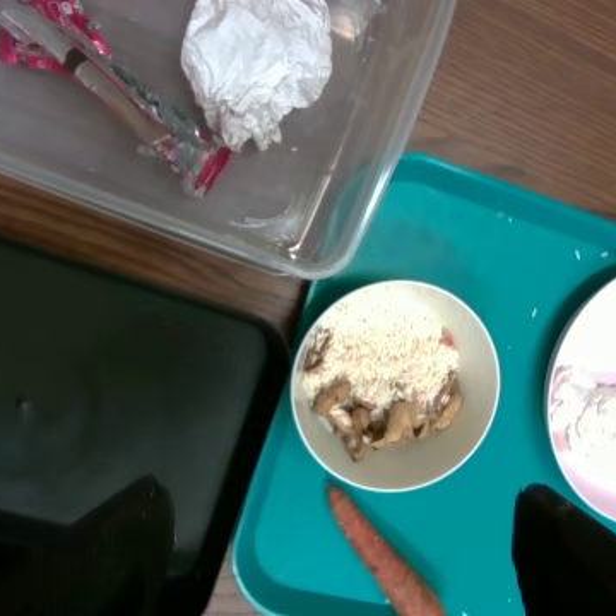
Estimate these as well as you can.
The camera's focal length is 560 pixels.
If the bowl @ <409, 464> were pushed sideways toward the image's nearest edge, would it go left or right?
Answer: right
If a vertical line through the gripper splits the frame and I delete the piece lacking the white tissue, is it the left or right piece that gets deleted?
Answer: right
